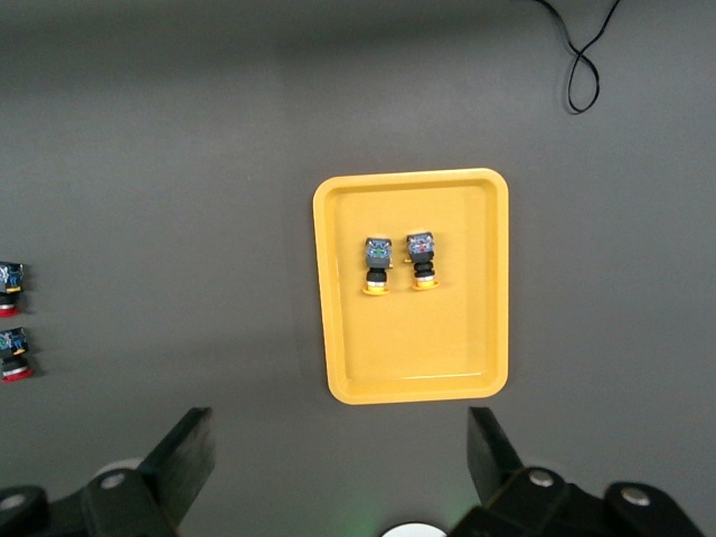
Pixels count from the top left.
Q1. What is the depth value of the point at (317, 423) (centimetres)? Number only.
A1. 68.9

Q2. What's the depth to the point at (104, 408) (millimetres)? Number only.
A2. 688

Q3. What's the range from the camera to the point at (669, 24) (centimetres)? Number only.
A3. 56.8

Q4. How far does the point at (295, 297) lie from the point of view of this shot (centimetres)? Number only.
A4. 64.7

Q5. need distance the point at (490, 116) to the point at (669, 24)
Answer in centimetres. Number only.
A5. 25.7

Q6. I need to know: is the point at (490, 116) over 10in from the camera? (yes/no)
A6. yes

